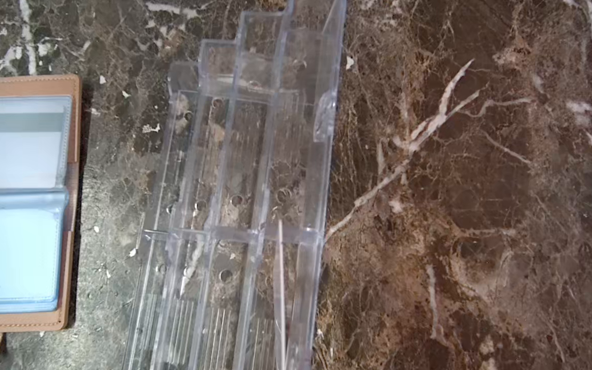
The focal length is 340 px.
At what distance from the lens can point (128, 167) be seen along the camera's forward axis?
230 millimetres

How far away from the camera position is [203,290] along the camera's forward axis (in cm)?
20.9

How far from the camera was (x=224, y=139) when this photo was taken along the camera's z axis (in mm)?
237

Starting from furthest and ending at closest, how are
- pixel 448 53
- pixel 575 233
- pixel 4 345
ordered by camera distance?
1. pixel 448 53
2. pixel 575 233
3. pixel 4 345

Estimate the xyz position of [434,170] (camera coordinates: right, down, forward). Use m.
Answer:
(0.092, -0.007, 0.235)

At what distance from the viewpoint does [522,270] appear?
219mm

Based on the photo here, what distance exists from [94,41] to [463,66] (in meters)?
0.265

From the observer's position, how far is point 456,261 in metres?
0.219

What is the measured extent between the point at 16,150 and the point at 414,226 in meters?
0.266

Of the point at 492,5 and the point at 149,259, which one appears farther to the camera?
the point at 492,5

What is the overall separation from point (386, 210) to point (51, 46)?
26.3 cm

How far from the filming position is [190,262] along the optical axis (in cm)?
21.4

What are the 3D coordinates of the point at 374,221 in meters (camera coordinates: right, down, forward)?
(0.051, 0.024, 0.225)

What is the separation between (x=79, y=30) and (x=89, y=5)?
0.020 m

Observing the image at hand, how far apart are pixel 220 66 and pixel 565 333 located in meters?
0.277

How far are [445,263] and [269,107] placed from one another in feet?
0.499

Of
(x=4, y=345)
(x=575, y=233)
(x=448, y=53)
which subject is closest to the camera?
(x=4, y=345)

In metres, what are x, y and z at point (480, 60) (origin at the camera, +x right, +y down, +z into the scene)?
(0.129, -0.080, 0.258)

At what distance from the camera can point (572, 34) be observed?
0.266 m

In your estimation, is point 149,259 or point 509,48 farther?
point 509,48

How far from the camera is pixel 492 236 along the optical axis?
0.224 meters

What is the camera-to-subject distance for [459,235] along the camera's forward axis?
224 millimetres

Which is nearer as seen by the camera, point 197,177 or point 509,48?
point 197,177
